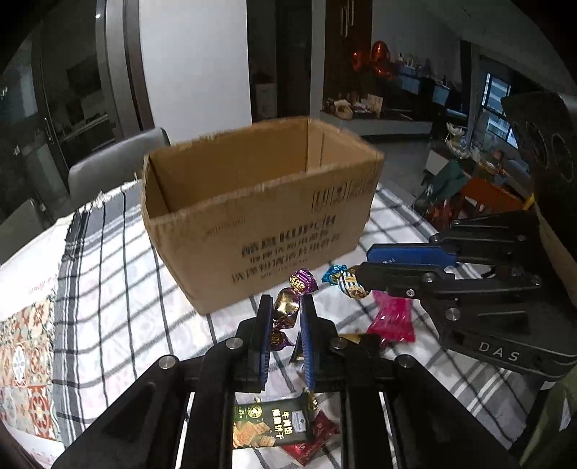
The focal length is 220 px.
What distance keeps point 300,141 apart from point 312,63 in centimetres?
256.6

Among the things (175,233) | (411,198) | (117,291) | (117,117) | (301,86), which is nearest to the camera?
(175,233)

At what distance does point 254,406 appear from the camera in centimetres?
16.7

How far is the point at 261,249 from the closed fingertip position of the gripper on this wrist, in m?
0.086

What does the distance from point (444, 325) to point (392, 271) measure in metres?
0.048

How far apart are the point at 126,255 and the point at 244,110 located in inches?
48.19

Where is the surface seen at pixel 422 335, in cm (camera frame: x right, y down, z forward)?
(17.0, 11.2, 22.3)

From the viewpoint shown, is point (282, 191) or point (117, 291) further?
point (117, 291)

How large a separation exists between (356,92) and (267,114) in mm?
1550

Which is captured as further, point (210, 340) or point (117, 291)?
point (117, 291)

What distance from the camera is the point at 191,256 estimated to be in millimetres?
170

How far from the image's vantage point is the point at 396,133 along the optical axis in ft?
7.839

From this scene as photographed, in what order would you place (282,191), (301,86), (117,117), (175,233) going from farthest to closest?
(301,86) > (117,117) > (282,191) > (175,233)

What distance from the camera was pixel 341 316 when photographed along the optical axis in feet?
0.818

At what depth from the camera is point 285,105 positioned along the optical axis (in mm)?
2865

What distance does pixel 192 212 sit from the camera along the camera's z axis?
0.468 feet

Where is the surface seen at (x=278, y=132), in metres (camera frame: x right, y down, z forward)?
(-0.011, -0.158, 0.281)

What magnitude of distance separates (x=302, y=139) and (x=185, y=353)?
12.97 inches

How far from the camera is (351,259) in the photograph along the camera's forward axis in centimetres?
30.6

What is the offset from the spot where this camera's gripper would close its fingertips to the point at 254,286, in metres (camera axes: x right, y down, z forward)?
(-0.036, 0.012, 0.118)

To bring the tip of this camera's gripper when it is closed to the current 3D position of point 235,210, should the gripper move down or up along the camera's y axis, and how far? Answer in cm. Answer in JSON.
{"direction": "up", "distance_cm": 6.1}

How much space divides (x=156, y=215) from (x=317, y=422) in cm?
24.5

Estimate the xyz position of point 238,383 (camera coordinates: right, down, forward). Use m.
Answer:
(-0.017, 0.049, 0.066)

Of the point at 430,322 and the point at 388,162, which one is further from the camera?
the point at 388,162

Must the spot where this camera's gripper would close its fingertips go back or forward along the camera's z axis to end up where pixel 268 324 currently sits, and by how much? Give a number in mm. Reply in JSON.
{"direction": "back", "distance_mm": 37}

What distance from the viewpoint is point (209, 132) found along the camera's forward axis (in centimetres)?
118.0

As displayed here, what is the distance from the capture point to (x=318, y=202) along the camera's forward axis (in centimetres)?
19.9
